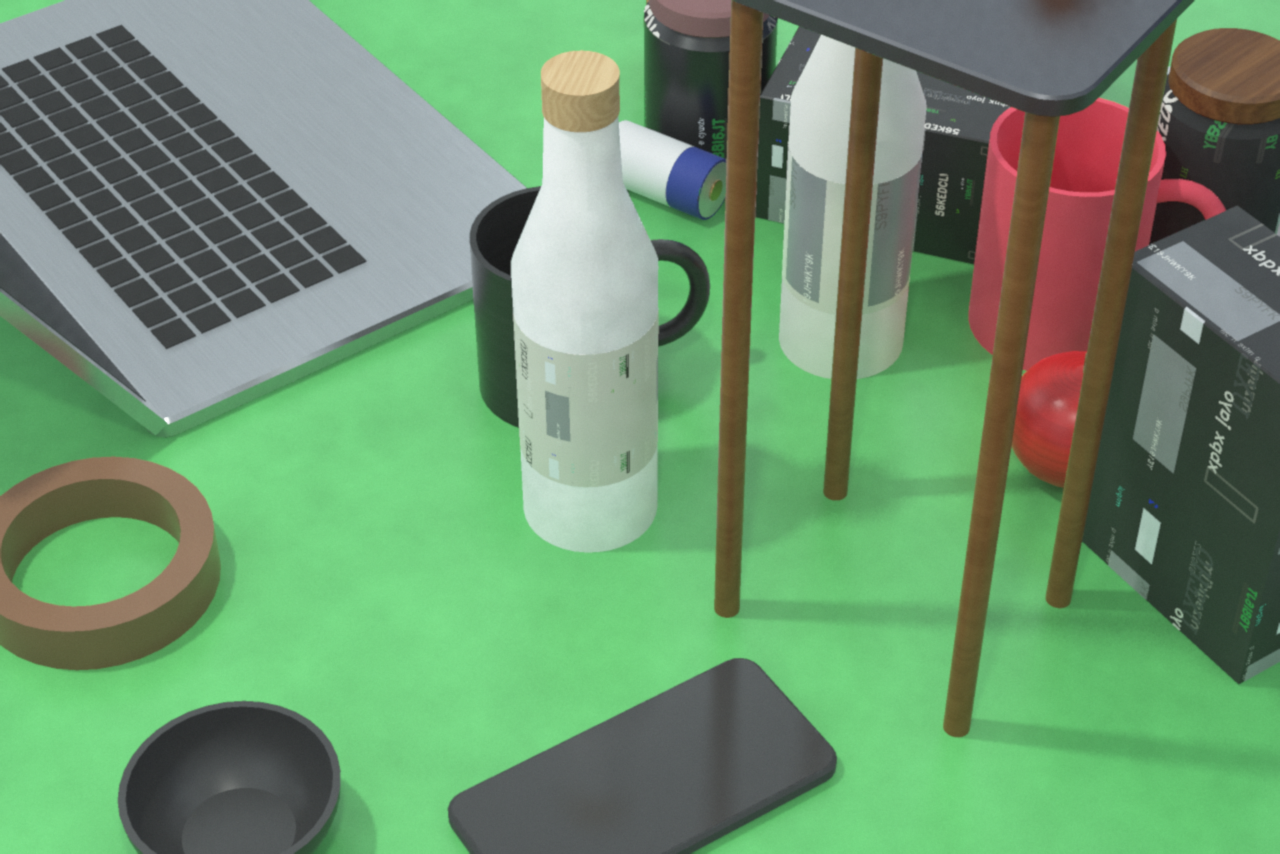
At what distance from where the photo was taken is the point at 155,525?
1027 millimetres

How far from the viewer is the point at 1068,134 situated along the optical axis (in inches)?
43.18

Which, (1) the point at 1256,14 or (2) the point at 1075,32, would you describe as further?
(1) the point at 1256,14

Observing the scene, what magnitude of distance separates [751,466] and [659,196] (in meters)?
0.191

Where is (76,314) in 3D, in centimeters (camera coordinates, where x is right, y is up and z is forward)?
(-27.2, 5.4, 111.5)

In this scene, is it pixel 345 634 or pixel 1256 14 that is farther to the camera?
pixel 1256 14

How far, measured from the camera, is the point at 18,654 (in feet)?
3.178

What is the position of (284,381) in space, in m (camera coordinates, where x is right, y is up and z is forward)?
(-0.168, 0.021, 1.091)

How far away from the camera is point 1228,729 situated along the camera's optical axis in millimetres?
940

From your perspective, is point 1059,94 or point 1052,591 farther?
point 1052,591

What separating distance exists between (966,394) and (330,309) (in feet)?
1.009

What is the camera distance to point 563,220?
907 millimetres

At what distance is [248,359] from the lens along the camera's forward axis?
1.091 meters

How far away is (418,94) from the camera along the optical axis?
1251mm

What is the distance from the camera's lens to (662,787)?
2.981 feet

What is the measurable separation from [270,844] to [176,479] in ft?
0.633

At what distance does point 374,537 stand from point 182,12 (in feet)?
1.406

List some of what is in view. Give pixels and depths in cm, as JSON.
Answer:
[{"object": "phone", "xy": [654, 774], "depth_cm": 91.3}, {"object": "bottle", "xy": [586, 324], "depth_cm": 92.5}]
